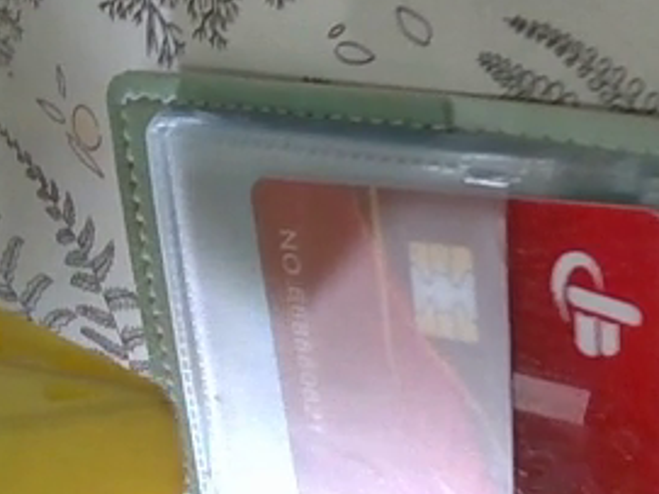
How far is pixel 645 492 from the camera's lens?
3.59 inches

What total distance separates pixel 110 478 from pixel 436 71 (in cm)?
6.1

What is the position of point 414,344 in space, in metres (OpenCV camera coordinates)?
(0.009, 0.011, 0.105)

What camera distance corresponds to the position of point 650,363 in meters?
0.086

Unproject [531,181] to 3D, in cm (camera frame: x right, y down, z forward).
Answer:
(2.0, -0.6, 9.2)

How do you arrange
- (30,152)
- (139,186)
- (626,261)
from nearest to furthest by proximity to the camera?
(626,261) < (139,186) < (30,152)

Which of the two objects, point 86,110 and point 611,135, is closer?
point 611,135

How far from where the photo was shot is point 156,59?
144 millimetres

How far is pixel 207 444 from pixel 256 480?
13 millimetres

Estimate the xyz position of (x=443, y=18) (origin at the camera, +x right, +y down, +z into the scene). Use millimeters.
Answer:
(13, -25, 105)

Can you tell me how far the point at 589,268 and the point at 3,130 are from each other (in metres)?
0.126

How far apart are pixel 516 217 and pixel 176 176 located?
5.8 centimetres

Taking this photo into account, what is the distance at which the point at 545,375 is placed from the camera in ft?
0.309

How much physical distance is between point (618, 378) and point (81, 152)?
0.348 ft

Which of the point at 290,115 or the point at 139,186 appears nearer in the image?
the point at 290,115

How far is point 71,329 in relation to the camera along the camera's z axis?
0.186 meters

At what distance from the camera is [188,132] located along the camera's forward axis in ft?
0.440

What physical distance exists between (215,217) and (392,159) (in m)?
0.030

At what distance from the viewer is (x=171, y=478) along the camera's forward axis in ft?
0.409

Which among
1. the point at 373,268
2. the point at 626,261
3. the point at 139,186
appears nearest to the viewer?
the point at 626,261

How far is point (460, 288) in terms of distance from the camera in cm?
9.8

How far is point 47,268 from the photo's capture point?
185 mm

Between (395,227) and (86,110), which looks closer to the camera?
(395,227)
